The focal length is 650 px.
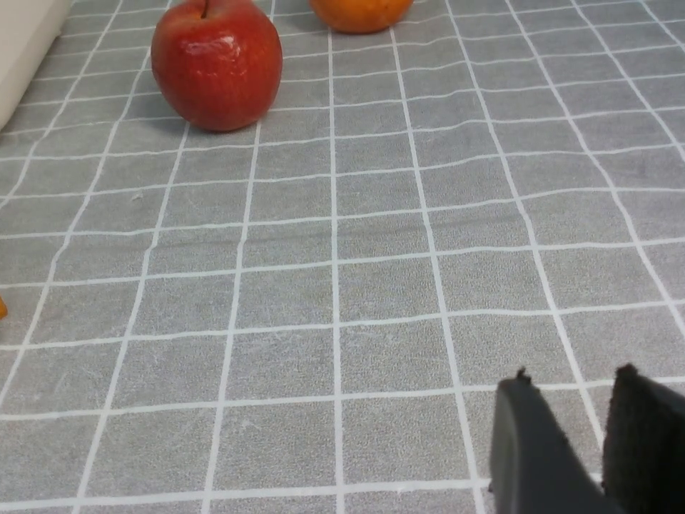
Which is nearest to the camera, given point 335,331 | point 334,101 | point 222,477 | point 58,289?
point 222,477

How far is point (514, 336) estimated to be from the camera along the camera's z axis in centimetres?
28.1

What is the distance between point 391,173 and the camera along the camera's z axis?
376mm

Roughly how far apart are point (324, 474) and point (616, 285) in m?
0.158

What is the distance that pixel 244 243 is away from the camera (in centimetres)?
34.1

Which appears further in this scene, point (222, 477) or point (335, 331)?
point (335, 331)

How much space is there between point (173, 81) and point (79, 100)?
0.126 m

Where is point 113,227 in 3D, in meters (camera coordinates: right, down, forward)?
(-0.128, -0.017, 0.359)

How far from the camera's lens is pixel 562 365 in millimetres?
268

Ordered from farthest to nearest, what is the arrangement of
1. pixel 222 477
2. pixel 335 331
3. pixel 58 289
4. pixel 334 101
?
pixel 334 101 > pixel 58 289 > pixel 335 331 > pixel 222 477

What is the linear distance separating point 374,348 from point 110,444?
0.116 metres

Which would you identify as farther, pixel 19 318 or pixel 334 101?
pixel 334 101

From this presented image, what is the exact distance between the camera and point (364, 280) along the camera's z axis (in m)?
0.313

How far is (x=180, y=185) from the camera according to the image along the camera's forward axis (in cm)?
38.4

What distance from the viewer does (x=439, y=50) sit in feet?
1.591

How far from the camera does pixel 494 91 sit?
0.434m

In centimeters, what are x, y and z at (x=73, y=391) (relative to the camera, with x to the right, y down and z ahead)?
(-11.6, 5.8, 27.6)

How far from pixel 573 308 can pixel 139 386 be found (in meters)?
0.193

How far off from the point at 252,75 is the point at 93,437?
23.0cm

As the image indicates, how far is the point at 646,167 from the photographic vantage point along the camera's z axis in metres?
0.361

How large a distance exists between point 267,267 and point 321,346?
0.198ft

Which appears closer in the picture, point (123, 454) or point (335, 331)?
point (123, 454)

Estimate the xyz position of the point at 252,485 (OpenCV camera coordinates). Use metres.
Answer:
(-0.034, 0.085, 0.239)
